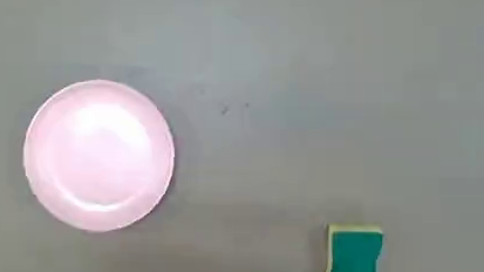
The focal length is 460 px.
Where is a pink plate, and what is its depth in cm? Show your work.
Pixel: (99, 141)
Endpoints: (36, 113), (160, 197)
Size in pixels = √((160 - 36)² + (197 - 113)²) = 150 px
True size ≈ 19.9 cm
Depth = focal length · true size / size in pixels = 460 · 19.9 / 150 = 61.0 cm
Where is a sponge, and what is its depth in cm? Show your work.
Pixel: (354, 246)
Endpoints: (327, 262), (375, 265)
Size in pixels = √((375 - 327)² + (265 - 262)²) = 48 px
True size ≈ 6.3 cm
Depth = focal length · true size / size in pixels = 460 · 6.3 / 48 = 60.4 cm
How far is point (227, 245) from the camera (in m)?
0.637
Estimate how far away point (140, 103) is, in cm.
60.1
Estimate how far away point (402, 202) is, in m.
0.624
